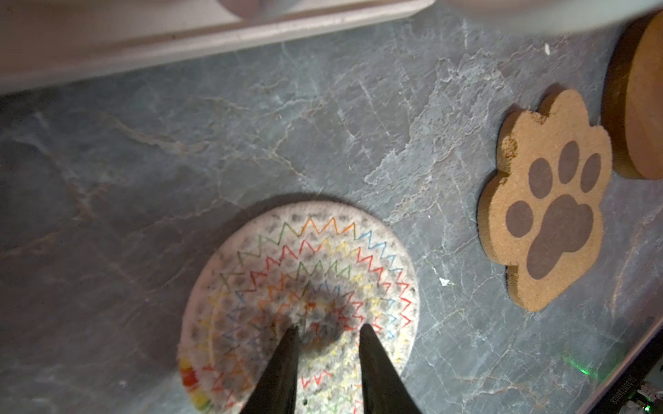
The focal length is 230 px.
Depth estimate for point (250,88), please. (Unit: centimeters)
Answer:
8.6
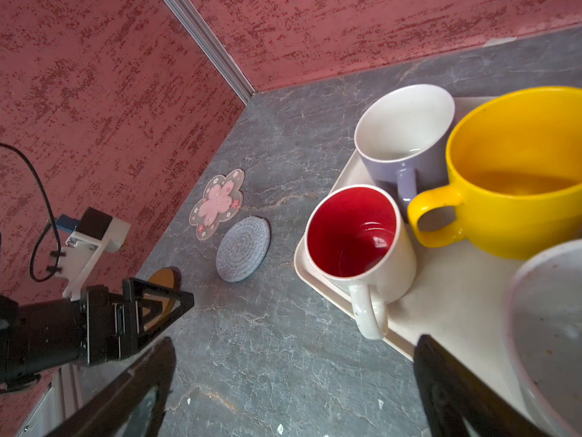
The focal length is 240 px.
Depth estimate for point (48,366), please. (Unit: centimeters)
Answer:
21.6
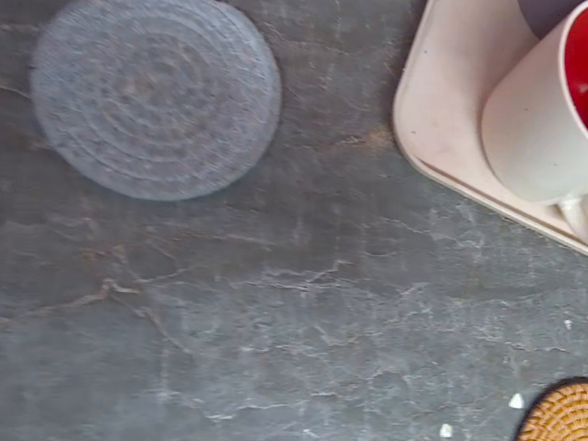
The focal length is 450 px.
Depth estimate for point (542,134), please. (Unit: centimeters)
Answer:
20.6
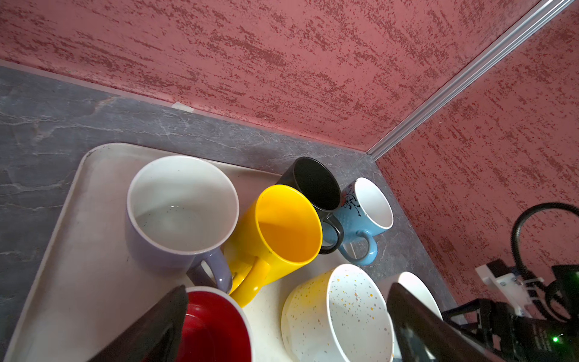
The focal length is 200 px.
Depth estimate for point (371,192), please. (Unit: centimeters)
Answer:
33.7
